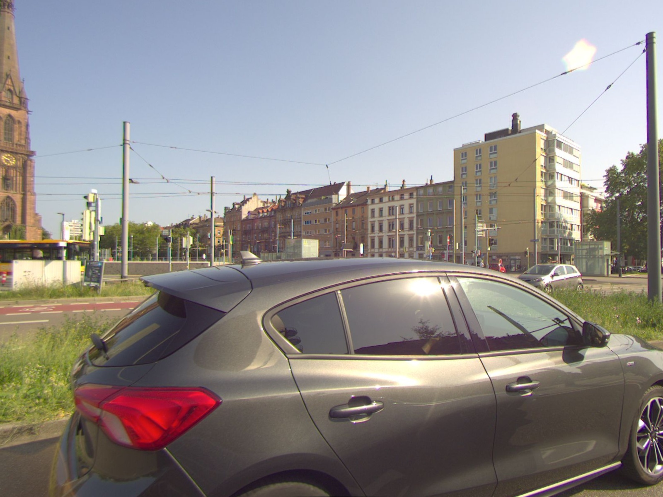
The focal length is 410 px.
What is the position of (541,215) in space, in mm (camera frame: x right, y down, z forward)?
(35988, -5351, 68909)

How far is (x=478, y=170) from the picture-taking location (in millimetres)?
74838

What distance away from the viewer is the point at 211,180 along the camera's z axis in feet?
96.1

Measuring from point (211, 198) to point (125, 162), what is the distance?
11244mm

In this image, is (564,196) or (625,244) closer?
(625,244)

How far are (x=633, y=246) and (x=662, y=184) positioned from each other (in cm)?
963

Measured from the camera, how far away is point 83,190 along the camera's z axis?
65.0 feet

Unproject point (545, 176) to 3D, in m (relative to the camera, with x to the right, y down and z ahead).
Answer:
(37.11, -11.91, 69.89)

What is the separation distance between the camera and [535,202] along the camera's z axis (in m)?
67.4

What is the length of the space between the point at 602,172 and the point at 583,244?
24249 mm

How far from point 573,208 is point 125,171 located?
258 ft

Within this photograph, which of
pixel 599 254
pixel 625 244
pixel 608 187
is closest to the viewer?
pixel 599 254

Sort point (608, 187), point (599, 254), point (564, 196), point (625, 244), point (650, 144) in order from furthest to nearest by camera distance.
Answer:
point (564, 196) → point (608, 187) → point (625, 244) → point (599, 254) → point (650, 144)

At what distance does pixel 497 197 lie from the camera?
71.5 m

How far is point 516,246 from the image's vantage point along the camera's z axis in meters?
68.9

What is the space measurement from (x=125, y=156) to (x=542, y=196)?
69.1 meters

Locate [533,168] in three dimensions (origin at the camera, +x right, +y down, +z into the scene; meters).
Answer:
(33.65, -12.71, 67.09)

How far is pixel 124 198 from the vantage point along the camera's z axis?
58.9ft

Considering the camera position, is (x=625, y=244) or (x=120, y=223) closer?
(x=120, y=223)

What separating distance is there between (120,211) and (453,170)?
70220 millimetres

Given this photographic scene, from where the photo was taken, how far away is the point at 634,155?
60914 mm

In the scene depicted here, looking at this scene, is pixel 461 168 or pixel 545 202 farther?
pixel 461 168

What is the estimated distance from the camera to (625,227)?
212ft
